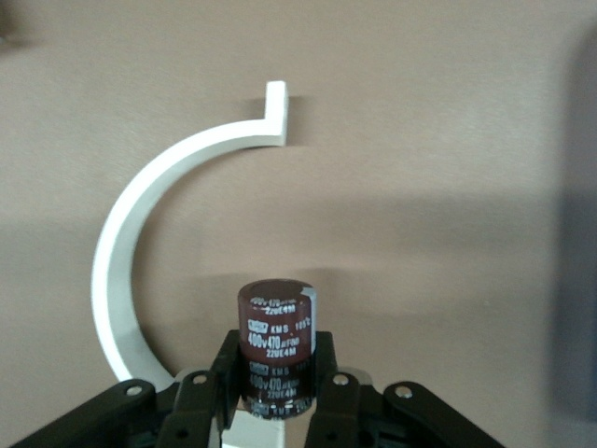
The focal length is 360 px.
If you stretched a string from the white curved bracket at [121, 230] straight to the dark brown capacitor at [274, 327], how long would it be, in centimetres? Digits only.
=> 9.3
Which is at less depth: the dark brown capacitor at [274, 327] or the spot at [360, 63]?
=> dark brown capacitor at [274, 327]
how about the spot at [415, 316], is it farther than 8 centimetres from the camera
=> yes
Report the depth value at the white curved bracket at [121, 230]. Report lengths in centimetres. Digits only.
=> 16.9
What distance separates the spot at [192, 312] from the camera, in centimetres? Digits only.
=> 19.6
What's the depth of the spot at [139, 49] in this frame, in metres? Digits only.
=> 0.183
